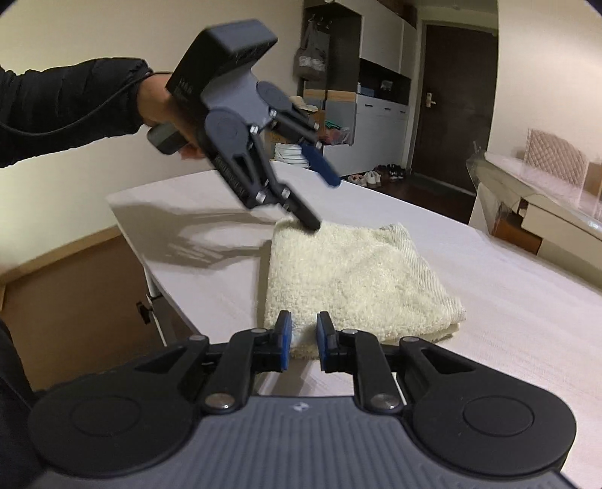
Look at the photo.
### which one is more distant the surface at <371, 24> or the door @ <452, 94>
the door @ <452, 94>

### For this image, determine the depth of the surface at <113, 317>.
100.5 cm

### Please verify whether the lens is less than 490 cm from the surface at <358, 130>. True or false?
true

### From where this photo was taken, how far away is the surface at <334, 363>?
9.1 cm

